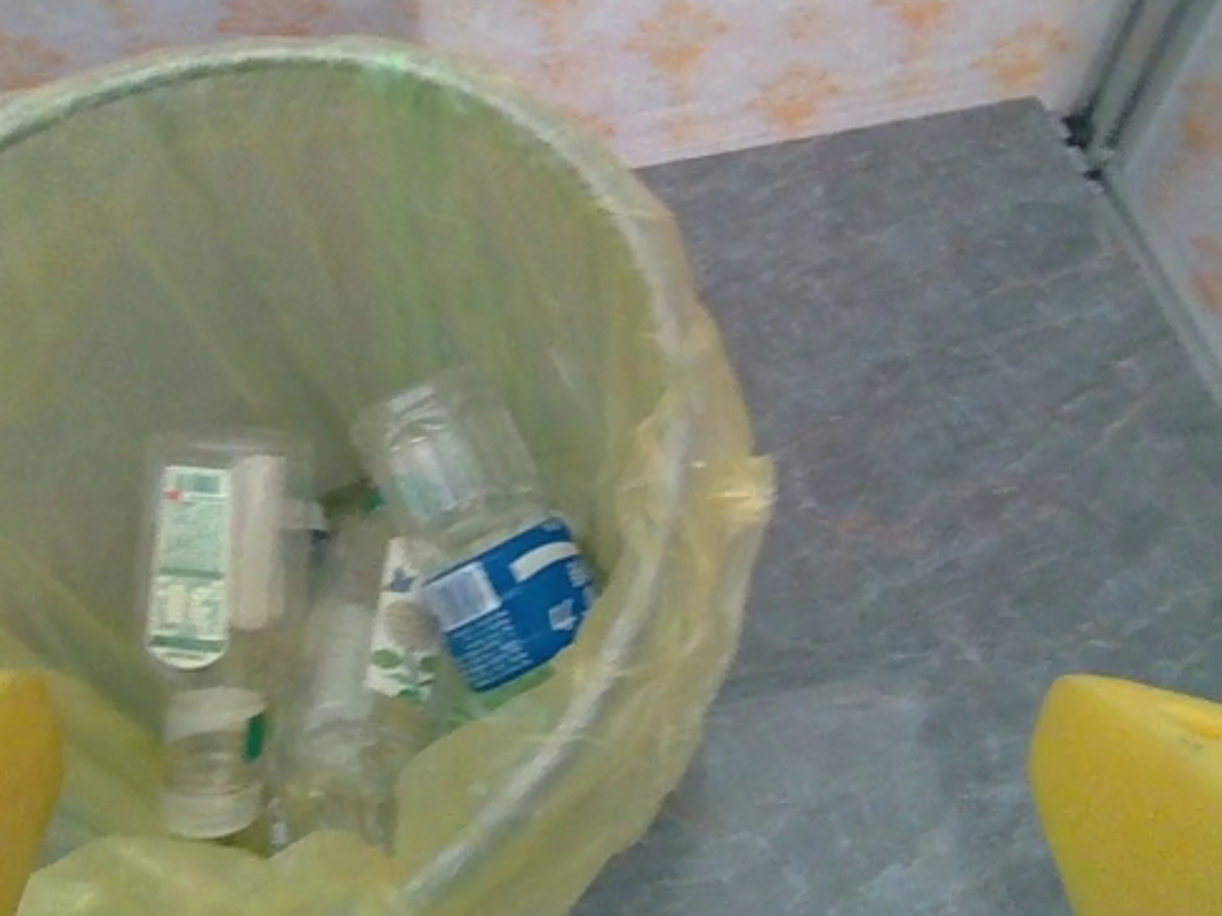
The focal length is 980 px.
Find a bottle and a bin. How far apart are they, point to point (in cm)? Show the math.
Bottle: at (508, 578), depth ≈ 36.3 cm
Bin: at (257, 232), depth ≈ 35.0 cm
Gap in the image plane ≈ 15.5 cm
Depth gap = 36.3 - 35.0 = 1.3 cm
Total distance = sqrt(gap in the image plane^2 + depth gap^2) = sqrt(15.5^2 + 1.3^2) = 15.6 cm
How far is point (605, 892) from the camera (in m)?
0.420
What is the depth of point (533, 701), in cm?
19.3
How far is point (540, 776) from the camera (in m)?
0.186
